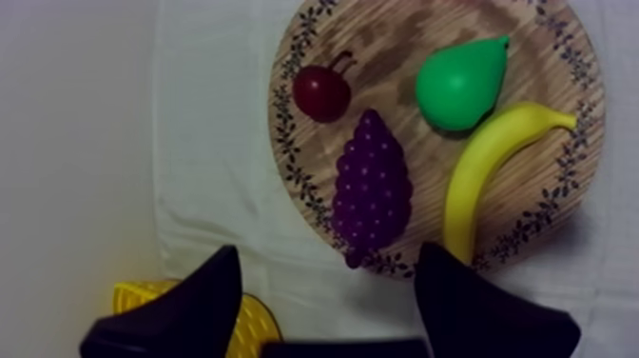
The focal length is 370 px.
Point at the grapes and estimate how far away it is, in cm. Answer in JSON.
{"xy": [373, 186], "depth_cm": 30.3}
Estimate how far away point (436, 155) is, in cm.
31.9
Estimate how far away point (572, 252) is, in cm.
26.3
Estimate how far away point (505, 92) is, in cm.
27.9
